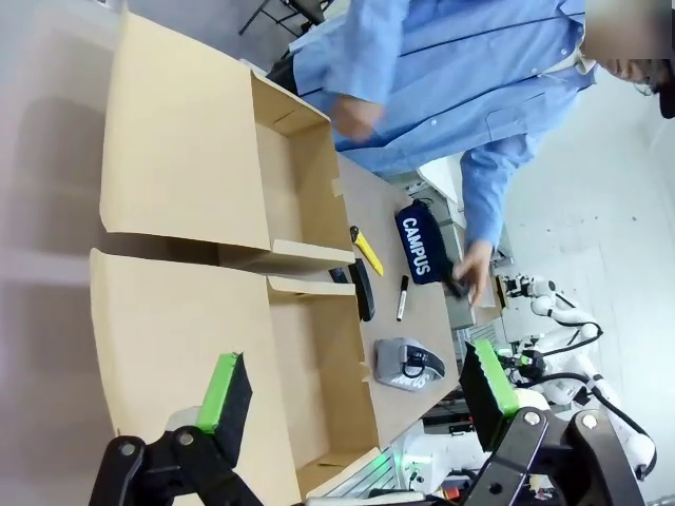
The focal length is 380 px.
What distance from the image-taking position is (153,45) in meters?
0.301

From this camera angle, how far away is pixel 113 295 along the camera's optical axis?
0.221 meters

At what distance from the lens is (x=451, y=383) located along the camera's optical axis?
3.512 ft

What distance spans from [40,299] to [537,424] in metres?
0.348

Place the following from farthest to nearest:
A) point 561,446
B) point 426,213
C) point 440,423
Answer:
point 440,423
point 426,213
point 561,446

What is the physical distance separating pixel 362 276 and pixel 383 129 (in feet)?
1.067

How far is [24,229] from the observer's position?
0.824ft

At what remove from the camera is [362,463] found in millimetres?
463

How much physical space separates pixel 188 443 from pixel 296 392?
1.442 ft

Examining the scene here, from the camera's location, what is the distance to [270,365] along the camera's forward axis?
350 mm

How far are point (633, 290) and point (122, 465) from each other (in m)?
3.505

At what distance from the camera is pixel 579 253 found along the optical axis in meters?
2.821

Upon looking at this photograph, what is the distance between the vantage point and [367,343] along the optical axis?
699 millimetres

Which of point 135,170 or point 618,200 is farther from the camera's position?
point 618,200

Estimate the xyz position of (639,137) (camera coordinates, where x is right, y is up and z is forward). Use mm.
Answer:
(2765, 1107, 2585)

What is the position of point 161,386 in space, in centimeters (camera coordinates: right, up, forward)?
(-11.9, -8.7, 23.1)

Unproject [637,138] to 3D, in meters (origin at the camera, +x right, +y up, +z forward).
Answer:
(2.743, 1.096, 2.597)

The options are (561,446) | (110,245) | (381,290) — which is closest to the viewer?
(561,446)

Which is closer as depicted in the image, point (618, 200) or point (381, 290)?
point (381, 290)

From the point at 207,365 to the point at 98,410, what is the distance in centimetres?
12.2

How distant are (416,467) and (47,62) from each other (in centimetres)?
114.8

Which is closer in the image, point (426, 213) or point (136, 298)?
point (136, 298)

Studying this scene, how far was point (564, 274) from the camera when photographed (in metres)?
2.872
